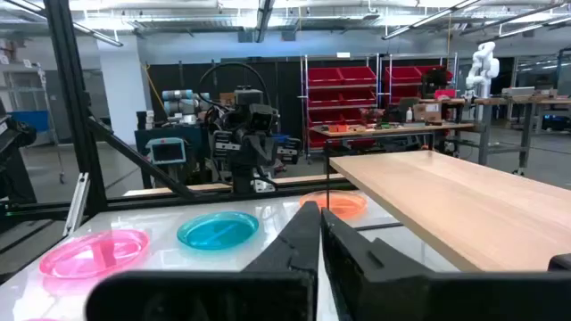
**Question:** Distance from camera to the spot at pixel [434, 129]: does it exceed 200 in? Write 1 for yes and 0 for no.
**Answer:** 0

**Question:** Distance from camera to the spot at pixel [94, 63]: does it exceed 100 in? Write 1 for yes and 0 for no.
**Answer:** 1

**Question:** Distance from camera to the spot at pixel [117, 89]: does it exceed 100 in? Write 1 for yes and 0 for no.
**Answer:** 1

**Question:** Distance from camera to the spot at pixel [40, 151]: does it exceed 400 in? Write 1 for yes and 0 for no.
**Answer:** 0

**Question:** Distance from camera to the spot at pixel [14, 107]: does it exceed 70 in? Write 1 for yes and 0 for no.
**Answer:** 1

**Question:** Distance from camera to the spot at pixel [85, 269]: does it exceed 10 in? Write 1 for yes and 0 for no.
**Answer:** 1

